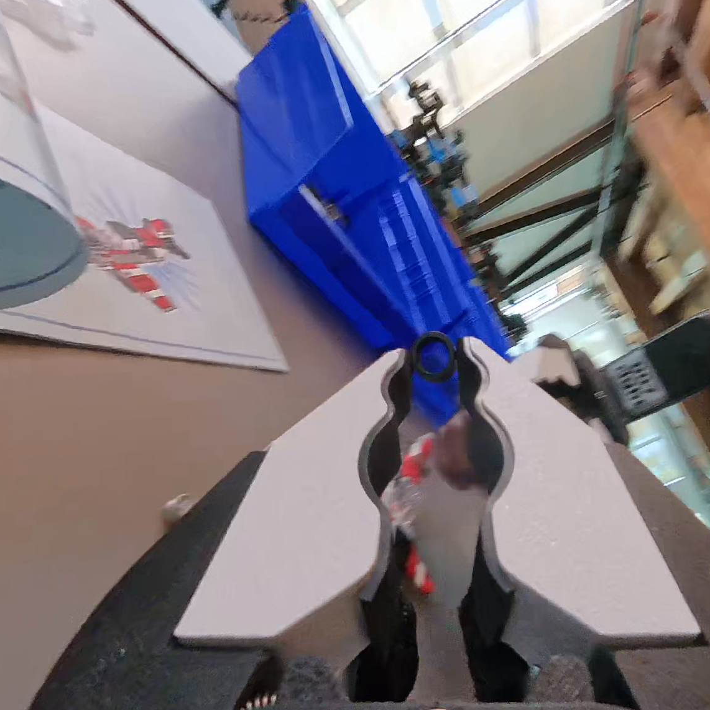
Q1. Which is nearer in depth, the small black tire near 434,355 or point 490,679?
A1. the small black tire near 434,355

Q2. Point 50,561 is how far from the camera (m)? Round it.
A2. approximately 0.15m

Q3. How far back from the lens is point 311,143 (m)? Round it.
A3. approximately 0.39m

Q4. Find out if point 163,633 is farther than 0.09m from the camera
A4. no

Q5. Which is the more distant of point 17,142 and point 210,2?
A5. point 210,2

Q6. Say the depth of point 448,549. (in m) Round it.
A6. approximately 0.40m

